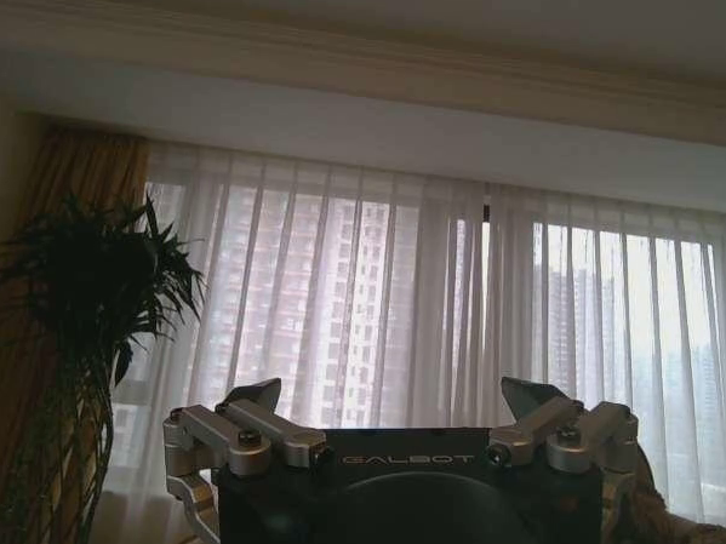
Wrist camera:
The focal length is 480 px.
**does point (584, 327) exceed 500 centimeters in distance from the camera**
No.

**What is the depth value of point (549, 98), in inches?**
78.6 inches.

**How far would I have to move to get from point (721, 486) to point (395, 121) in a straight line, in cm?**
265.8 centimeters.

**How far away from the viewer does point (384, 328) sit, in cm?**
263.3 centimeters.

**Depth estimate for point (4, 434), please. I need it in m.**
2.200 meters.

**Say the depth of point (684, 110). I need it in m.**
2.032 meters.

